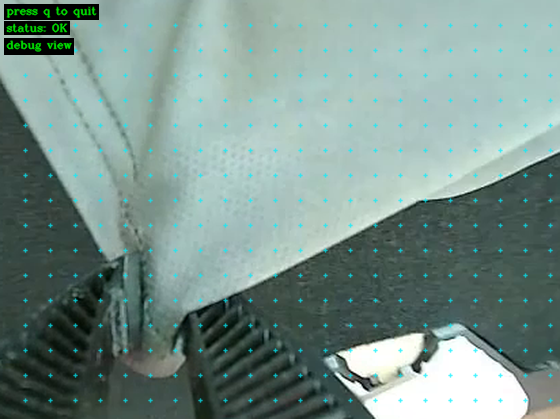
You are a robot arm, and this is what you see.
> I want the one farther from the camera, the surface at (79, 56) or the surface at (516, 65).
The surface at (516, 65).
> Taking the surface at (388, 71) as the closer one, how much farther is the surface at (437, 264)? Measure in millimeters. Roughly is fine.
Roughly 67 mm.
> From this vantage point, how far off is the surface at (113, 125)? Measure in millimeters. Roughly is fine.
Roughly 149 mm.
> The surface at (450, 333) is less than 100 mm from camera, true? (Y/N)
N.
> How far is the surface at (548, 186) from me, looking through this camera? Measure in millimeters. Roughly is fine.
Roughly 224 mm.
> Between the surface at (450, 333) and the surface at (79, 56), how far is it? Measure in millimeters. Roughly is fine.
Roughly 184 mm.
